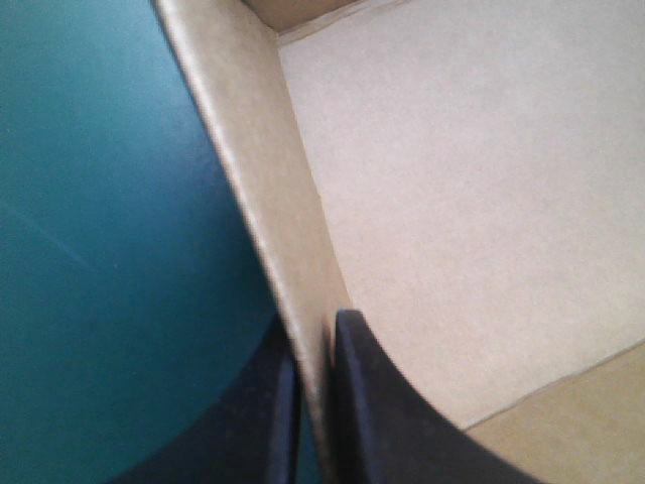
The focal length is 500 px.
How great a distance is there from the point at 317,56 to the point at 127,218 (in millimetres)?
90

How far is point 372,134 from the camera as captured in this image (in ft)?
0.60

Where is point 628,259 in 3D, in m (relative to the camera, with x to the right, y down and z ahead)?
(0.122, 0.017, 0.198)

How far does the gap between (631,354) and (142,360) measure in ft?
0.62

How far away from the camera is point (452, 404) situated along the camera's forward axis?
0.20m

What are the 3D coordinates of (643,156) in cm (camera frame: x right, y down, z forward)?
(12.4, -2.3, 19.2)

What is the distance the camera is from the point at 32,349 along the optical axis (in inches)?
7.13

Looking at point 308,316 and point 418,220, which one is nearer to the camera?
point 308,316

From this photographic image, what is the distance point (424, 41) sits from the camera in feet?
0.59

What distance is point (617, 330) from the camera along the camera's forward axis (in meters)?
0.20

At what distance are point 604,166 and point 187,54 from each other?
6.77 inches

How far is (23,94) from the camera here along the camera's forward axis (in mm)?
173

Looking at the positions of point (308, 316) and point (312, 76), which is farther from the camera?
point (312, 76)

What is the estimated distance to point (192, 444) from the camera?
0.07 m

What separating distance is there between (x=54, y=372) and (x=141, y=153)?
0.09 m

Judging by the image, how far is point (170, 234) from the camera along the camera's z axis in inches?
7.20

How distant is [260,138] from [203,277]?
3.54 inches

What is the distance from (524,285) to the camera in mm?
196

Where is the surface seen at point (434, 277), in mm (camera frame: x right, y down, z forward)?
(45, 23, 192)

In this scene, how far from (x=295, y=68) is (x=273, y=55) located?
15 millimetres
